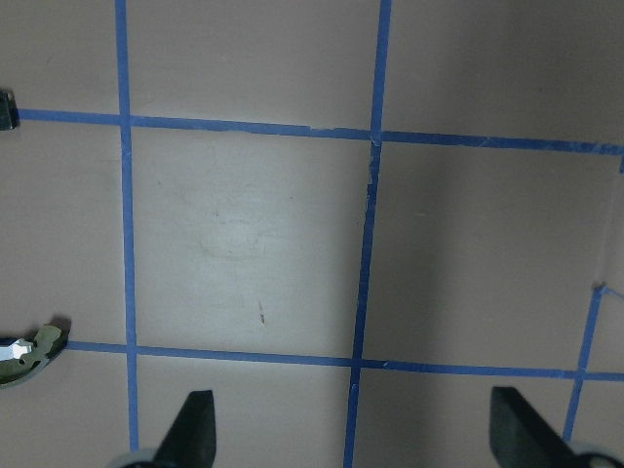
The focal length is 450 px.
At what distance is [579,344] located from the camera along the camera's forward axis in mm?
478

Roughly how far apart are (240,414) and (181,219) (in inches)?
8.88

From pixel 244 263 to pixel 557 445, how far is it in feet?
1.23

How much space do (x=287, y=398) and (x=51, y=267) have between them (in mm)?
282

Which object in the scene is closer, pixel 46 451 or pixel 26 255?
pixel 26 255

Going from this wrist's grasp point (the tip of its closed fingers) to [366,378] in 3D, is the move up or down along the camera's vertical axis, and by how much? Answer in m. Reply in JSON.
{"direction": "down", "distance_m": 0.097}

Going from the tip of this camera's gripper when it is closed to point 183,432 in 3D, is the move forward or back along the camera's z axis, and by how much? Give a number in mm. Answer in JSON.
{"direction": "back", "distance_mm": 42}

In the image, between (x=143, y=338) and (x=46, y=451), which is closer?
(x=143, y=338)

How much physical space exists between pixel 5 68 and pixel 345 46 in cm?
31.7

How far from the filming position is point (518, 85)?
419 millimetres

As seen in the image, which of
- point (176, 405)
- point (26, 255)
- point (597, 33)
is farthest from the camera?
point (176, 405)

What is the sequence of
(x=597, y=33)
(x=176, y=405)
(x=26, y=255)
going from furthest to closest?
1. (x=176, y=405)
2. (x=26, y=255)
3. (x=597, y=33)

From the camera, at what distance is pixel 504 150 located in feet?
1.42

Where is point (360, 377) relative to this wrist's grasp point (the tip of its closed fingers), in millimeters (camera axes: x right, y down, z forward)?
(37, 96, 329)

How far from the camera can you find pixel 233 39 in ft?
1.35

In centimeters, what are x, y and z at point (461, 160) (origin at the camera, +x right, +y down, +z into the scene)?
(14.1, -7.3, 43.5)

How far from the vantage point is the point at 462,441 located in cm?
50.6

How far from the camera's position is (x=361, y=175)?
0.44 m

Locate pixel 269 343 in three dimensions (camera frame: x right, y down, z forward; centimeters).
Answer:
(-4.8, 11.5, 48.1)

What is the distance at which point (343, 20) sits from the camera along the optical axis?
1.339 ft

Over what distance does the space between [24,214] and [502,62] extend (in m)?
0.48

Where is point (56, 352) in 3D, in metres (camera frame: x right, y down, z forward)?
(-0.267, 0.120, 0.465)

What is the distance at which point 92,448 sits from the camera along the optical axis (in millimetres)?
512

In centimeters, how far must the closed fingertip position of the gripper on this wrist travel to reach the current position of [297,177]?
30.4

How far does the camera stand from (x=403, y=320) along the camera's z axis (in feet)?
1.55

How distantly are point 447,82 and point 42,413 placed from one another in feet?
1.81
